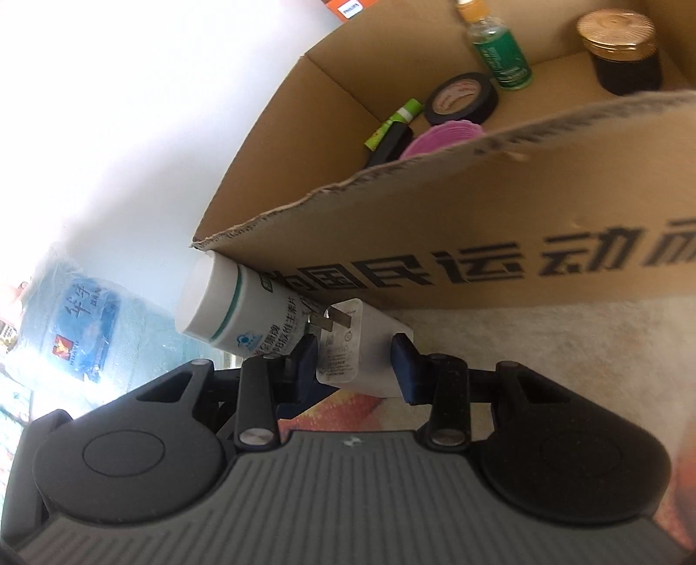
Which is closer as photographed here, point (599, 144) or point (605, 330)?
point (599, 144)

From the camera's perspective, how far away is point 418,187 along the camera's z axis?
0.079 metres

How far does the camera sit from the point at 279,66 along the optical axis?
0.952 meters

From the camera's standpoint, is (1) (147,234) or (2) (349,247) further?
(1) (147,234)

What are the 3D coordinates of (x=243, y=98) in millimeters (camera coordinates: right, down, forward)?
(-333, -518, 869)

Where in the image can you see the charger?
(348,348)

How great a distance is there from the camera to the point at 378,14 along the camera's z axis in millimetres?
207

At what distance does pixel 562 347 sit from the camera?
12.4 centimetres

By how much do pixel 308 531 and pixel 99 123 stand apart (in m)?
0.927

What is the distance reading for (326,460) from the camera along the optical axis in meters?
0.050

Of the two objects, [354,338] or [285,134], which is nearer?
[354,338]

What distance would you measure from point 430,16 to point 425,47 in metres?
0.032

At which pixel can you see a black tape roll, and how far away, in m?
(460, 97), 0.232 m

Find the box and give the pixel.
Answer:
[435, 217]

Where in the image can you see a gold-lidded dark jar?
(622, 53)

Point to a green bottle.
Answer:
(501, 57)

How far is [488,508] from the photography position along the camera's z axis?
37 millimetres

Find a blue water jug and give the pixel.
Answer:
[73,321]

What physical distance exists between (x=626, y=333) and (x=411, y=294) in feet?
0.359

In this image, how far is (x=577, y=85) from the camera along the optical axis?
166 mm

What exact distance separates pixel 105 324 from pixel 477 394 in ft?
1.864

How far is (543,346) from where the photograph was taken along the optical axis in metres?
0.131

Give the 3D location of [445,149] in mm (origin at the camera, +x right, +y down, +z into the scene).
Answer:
(20, -25, 65)
